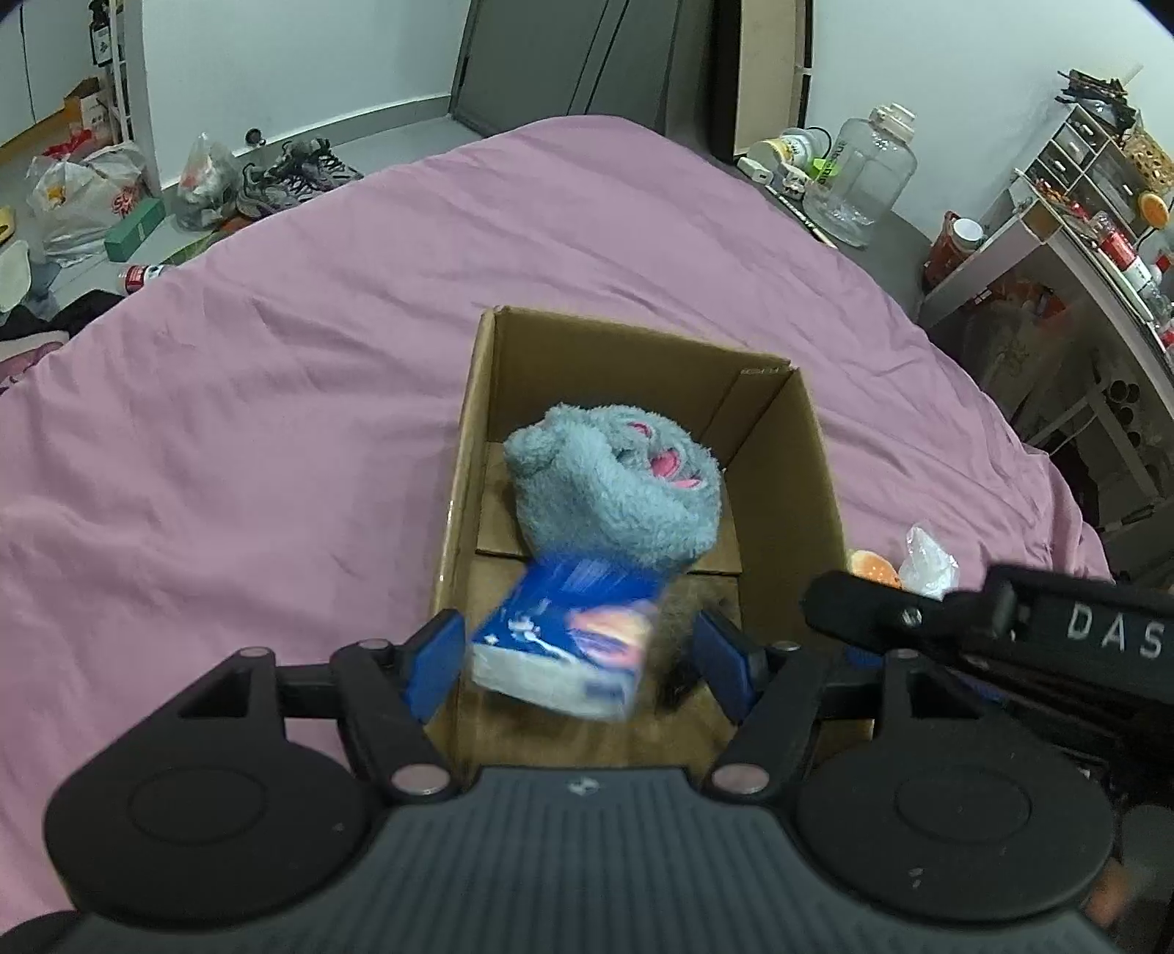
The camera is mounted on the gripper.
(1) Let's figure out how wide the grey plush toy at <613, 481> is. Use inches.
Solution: 3.9 in
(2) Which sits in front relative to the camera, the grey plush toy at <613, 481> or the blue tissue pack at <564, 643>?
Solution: the blue tissue pack
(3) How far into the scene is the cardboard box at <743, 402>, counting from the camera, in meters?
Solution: 0.273 m
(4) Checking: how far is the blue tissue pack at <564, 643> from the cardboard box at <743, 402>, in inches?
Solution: 6.2 in
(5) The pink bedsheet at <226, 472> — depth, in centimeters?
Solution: 25.5 cm
